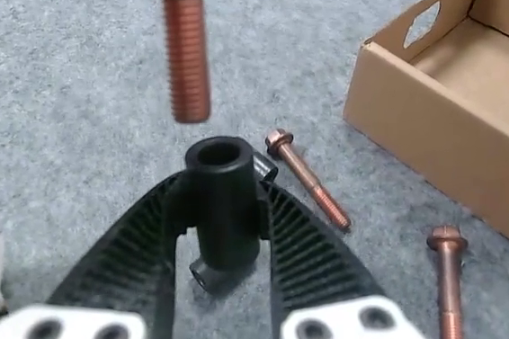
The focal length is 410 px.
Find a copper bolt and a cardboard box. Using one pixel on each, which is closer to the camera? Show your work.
Copper bolt: pixel (278, 141), depth ~ 25.8 cm
Cardboard box: pixel (451, 101), depth ~ 20.8 cm
Depths: 20.8 < 25.8
Closer: cardboard box
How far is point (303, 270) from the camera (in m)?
0.094
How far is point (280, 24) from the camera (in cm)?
35.2
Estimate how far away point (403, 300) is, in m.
0.208
